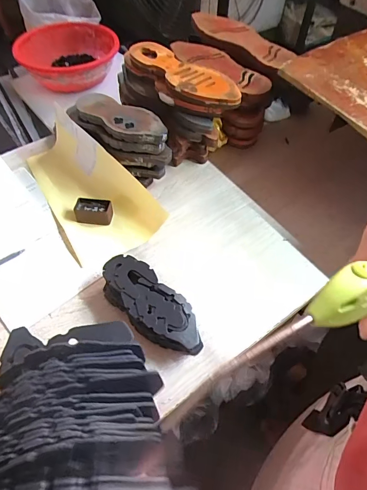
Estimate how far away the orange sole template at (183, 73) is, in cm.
74.7
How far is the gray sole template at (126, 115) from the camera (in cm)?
69.1
